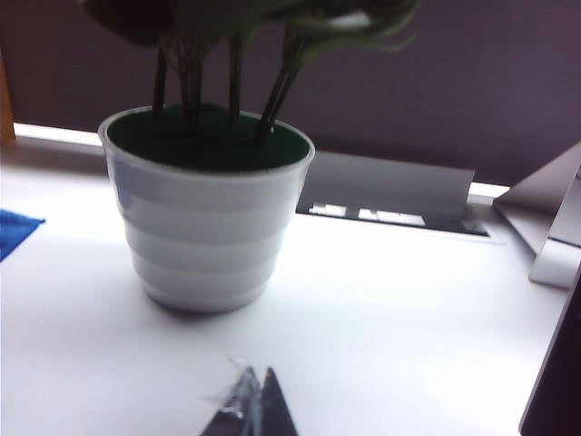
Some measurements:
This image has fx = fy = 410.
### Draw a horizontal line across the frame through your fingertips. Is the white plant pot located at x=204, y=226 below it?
no

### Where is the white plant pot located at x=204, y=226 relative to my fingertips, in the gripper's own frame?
left by 5.8 centimetres, then down by 6.4 centimetres, then forward by 18.3 centimetres

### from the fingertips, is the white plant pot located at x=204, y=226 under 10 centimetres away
no

